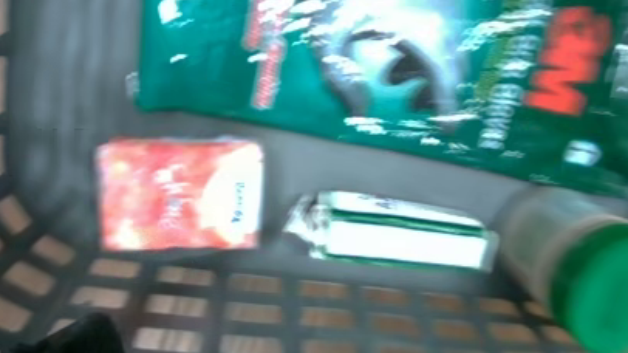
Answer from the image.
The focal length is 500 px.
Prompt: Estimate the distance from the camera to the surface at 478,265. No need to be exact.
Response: 27 cm.

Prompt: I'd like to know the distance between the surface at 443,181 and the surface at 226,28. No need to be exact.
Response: 14 cm.

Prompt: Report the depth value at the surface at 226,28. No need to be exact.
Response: 24 cm.

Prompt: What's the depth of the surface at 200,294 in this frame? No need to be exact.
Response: 25 cm.

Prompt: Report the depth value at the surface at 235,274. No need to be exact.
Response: 27 cm.

